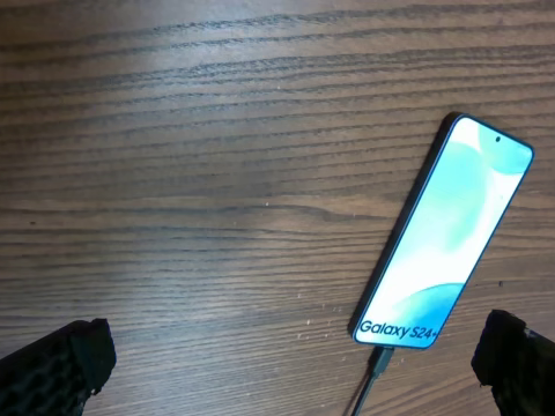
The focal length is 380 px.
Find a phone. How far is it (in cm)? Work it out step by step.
Pixel: (480, 160)
Edges: (385, 345), (494, 128)
Apparent size = sqrt((494 - 385)^2 + (345 - 128)^2) = 243 px
True size ≈ 15.7 cm
Depth = focal length * true size / apparent size = 380 * 15.7 / 243 = 24.6 cm
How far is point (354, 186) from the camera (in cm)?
21.3
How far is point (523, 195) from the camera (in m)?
0.266
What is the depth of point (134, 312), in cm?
19.5
